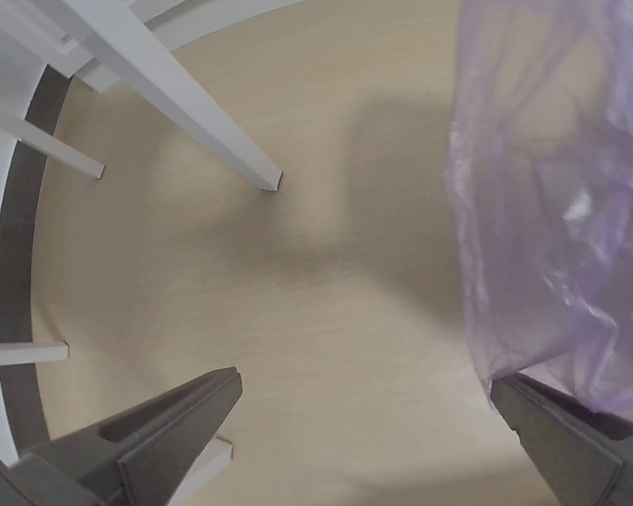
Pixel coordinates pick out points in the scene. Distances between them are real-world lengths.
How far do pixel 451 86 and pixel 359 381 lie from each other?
1.201 ft

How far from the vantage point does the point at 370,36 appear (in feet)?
1.092

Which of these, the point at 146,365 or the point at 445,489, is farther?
the point at 146,365

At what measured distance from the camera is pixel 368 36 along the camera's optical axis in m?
0.334

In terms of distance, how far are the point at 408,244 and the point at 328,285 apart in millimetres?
95

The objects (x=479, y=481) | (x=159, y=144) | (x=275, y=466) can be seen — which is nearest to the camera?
(x=479, y=481)

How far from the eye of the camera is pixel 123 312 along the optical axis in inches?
14.70

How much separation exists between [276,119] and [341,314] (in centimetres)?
26.0

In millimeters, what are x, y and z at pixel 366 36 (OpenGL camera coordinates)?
(62, 316, -335)

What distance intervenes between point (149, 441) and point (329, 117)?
0.349m

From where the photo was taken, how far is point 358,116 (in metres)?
0.316

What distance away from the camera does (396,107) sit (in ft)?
0.997

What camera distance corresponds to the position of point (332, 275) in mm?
294

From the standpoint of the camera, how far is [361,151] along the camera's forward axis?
307 millimetres

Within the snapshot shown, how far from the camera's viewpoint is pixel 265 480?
283 mm

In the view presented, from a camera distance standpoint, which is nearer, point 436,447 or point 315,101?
point 436,447

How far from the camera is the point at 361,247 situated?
29.0cm

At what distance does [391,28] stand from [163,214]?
42.7cm

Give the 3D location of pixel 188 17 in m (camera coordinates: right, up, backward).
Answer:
(-0.243, 0.402, -0.378)

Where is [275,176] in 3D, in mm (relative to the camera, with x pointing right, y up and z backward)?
(-49, 88, -318)

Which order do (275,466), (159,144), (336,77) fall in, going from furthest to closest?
(159,144) → (336,77) → (275,466)

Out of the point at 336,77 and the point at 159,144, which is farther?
the point at 159,144

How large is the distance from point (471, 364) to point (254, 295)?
9.61 inches
